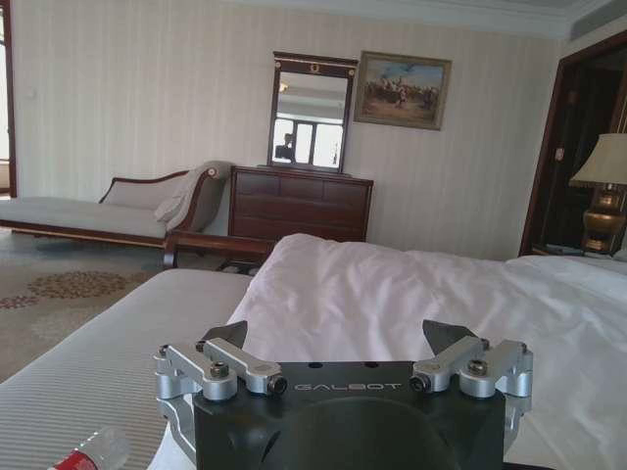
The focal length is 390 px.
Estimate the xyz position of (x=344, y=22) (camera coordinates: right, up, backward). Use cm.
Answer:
(25.6, 192.4, -338.3)

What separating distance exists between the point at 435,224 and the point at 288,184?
4.979 feet

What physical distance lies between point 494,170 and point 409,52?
4.408 feet

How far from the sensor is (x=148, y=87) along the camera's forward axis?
3489 mm

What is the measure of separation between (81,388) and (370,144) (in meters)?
3.202

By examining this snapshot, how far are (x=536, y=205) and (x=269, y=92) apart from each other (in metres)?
2.652

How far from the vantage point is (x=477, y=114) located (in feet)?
11.587

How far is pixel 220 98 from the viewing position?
3506 mm

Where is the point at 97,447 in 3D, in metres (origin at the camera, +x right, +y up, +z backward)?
(-0.312, -0.298, -0.549)

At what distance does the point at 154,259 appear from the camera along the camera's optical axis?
3286 mm

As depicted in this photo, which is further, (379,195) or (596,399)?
(379,195)

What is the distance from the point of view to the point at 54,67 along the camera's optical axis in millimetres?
3450

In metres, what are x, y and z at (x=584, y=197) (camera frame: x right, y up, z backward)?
(2.388, 0.383, -3.406)

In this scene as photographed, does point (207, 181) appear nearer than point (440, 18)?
Yes

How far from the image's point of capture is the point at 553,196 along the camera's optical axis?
3479 mm

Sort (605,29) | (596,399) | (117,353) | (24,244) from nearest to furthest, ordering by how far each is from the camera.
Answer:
(596,399) < (117,353) < (605,29) < (24,244)

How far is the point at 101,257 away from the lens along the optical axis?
322.7 centimetres

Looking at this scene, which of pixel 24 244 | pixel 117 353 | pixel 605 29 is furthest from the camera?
pixel 24 244

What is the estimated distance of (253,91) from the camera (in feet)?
11.466

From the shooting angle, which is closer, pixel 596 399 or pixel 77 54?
pixel 596 399

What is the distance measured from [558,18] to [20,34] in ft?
15.586

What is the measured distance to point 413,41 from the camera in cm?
341.2

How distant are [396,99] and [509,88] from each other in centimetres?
103.9
